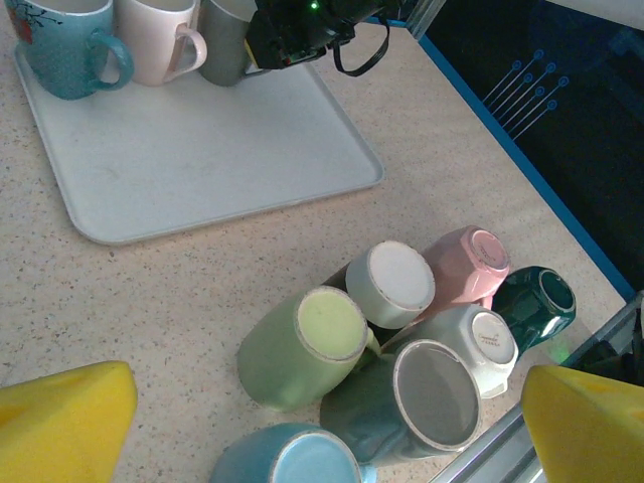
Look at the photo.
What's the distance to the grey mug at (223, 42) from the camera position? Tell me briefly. Estimated at 17.7 in.
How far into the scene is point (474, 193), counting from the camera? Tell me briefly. Estimated at 24.8 in.
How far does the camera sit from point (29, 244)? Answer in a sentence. I'd estimate 12.4 in.
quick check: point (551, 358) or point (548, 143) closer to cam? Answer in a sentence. Point (551, 358) is nearer the lens.
